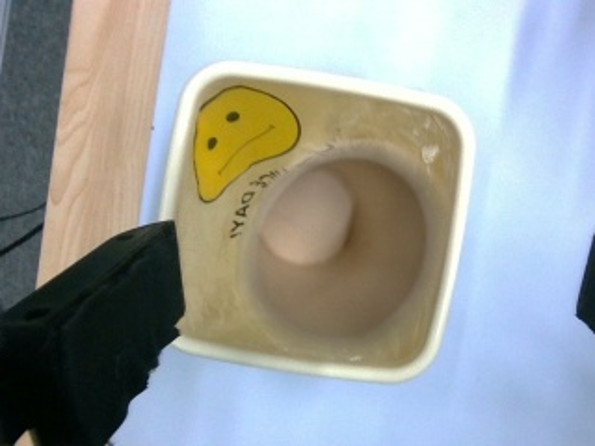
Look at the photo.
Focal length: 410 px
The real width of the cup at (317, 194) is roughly 15.8cm.
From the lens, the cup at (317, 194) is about 33.9cm away.
